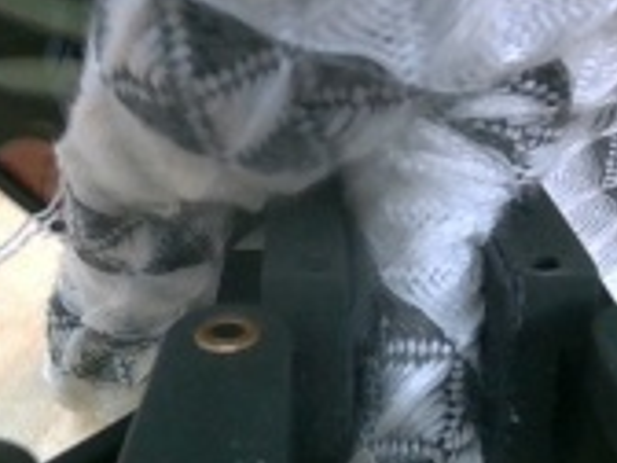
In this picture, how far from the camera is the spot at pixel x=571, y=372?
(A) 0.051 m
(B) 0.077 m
B

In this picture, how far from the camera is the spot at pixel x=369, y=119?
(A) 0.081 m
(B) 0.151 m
A

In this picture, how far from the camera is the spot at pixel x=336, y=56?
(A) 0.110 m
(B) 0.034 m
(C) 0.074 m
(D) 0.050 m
C

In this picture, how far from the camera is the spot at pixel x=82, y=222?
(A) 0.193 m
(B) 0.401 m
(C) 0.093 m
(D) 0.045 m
C

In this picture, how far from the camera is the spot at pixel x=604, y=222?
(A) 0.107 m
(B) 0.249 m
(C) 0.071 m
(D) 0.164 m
A

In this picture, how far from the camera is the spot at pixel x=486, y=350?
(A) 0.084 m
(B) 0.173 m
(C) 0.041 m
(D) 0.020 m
A

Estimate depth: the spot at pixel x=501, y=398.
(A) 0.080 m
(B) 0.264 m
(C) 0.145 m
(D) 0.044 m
A

